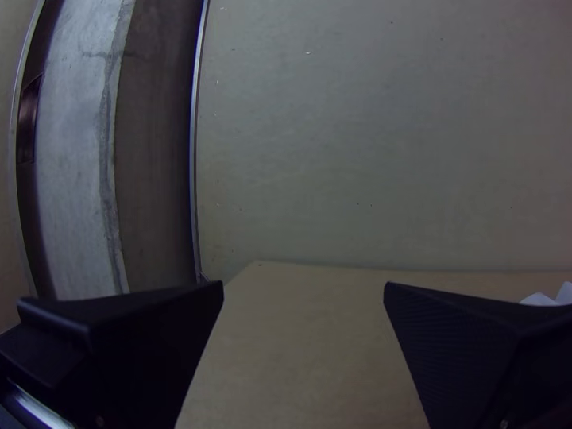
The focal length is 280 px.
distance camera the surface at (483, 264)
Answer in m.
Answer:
The camera is 0.493 m from the surface at (483, 264).
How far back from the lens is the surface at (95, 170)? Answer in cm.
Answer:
That's 45.4 cm.
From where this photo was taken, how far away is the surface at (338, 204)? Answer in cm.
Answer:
Somewhere near 56.6 cm.
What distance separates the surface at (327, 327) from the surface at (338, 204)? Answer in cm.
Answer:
I'd say 30.1 cm.
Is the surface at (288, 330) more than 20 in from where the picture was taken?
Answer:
no
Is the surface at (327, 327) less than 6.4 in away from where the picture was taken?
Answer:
no
